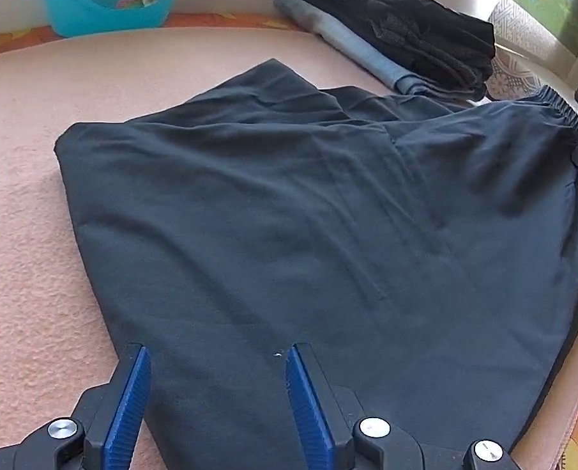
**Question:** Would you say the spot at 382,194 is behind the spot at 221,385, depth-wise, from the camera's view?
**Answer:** Yes

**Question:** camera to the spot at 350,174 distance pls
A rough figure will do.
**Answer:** 9 inches

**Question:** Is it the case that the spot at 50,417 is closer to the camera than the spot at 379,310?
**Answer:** Yes

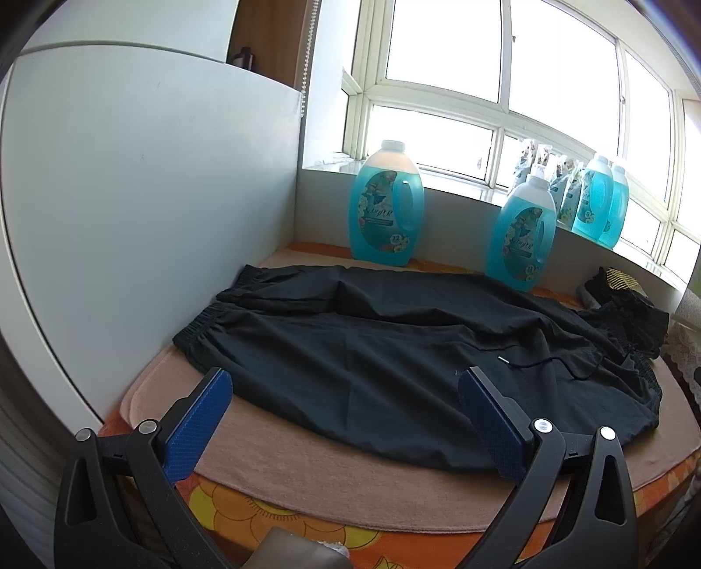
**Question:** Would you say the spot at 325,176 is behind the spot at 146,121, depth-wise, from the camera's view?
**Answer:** Yes

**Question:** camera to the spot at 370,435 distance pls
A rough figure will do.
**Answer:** 9 inches

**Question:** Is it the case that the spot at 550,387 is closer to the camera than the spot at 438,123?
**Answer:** Yes

